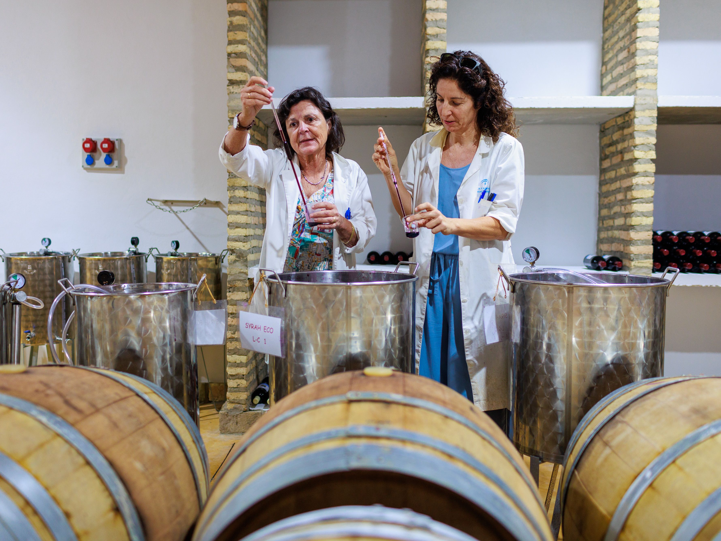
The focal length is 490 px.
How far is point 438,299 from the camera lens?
195cm

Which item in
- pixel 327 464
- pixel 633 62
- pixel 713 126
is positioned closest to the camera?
pixel 327 464

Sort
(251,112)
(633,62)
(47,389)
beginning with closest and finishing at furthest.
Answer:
1. (47,389)
2. (251,112)
3. (633,62)

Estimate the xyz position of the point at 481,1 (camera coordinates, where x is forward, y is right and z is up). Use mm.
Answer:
(3506, 857, 1907)

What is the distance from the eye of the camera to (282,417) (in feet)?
2.41

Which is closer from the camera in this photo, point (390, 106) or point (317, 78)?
point (390, 106)

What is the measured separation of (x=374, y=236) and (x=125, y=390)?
2888 mm

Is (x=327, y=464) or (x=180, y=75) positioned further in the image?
(x=180, y=75)

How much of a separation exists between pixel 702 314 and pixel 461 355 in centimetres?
258

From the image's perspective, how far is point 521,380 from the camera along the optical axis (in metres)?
1.32

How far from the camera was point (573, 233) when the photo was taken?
3.56m

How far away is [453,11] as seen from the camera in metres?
3.52

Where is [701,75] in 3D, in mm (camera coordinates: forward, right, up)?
(3468, 2359, 1354)

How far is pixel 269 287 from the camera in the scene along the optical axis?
1.21 m

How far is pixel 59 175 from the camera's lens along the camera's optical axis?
369 centimetres

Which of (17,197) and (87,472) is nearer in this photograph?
(87,472)

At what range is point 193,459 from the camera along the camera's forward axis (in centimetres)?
91

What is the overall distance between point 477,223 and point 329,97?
76.8 inches

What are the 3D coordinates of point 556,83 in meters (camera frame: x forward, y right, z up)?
(3.51, 1.38, 1.32)

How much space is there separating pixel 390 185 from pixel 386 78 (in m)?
1.84

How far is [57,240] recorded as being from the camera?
3.72m

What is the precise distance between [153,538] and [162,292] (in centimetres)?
61
